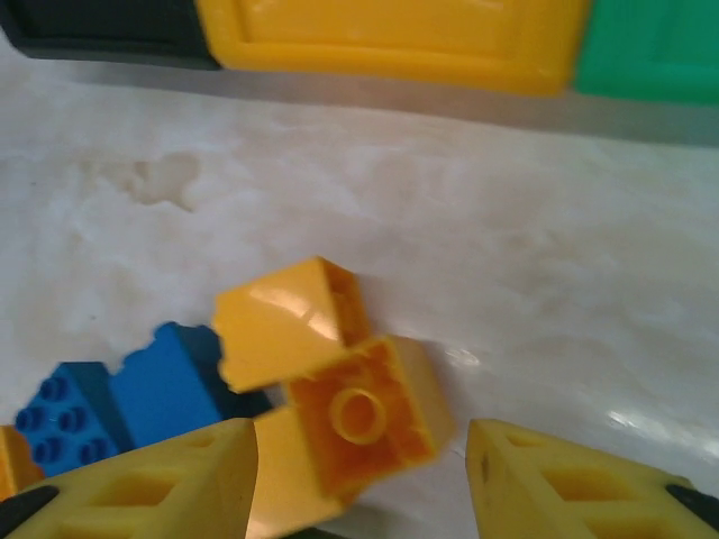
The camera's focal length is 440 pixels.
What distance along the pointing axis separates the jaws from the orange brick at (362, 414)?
18mm.

